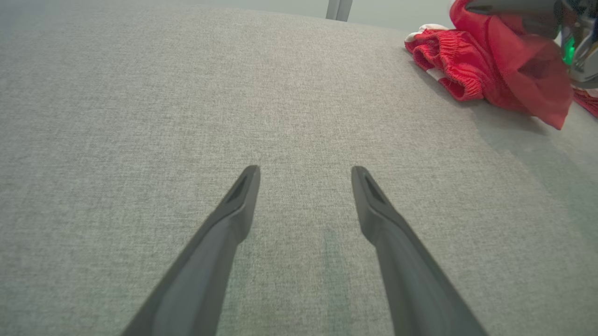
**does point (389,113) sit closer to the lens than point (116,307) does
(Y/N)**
N

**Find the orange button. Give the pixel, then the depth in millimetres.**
Can't see any orange button

